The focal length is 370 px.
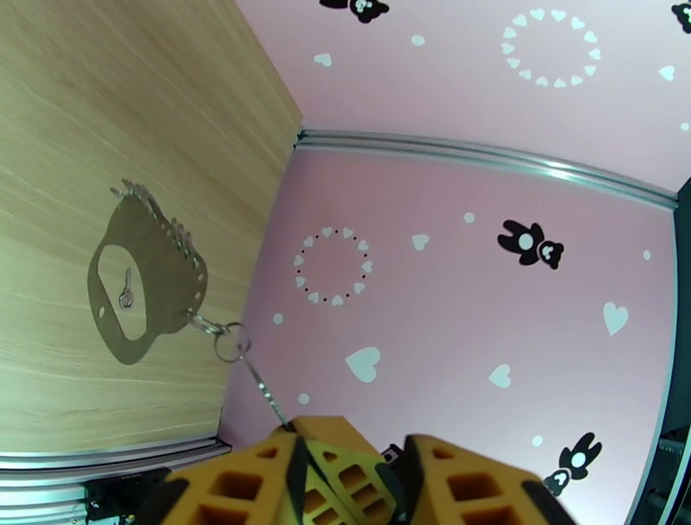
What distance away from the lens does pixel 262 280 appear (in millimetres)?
773

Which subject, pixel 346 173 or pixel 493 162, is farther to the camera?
pixel 346 173

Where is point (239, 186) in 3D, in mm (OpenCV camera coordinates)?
(-201, -146, 606)

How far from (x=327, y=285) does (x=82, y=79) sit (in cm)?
59.5

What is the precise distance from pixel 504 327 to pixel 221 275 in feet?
1.744

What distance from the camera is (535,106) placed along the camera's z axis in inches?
22.52

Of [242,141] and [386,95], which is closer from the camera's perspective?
[242,141]

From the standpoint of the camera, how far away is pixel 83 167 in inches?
11.58

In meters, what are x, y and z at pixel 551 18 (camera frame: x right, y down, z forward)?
(0.295, -0.374, 0.366)

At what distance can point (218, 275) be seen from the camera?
1.938ft

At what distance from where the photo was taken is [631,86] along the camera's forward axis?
1.352 feet

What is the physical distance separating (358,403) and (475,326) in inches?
10.52

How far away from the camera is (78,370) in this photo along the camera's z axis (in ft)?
1.035

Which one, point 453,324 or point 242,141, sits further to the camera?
point 453,324

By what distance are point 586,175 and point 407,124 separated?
17.05 inches

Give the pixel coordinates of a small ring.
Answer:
(232, 342)

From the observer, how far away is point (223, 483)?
66 millimetres

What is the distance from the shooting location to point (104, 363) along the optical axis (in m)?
0.358

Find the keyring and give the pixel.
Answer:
(150, 276)
